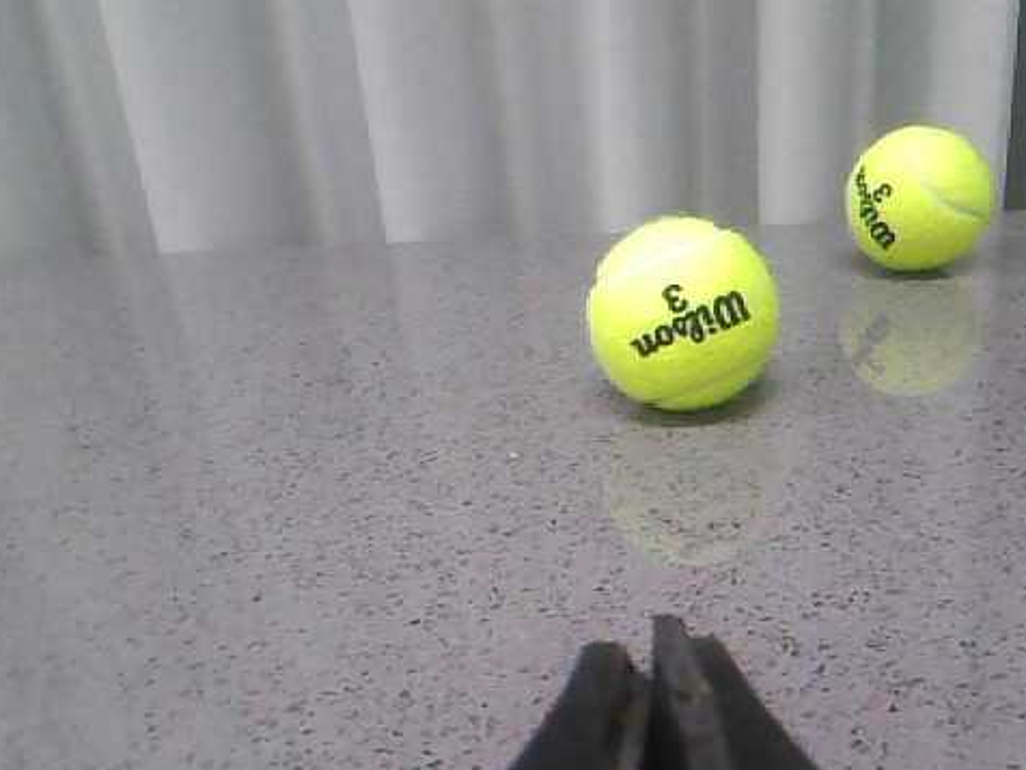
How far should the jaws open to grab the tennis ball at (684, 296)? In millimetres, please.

64 millimeters.

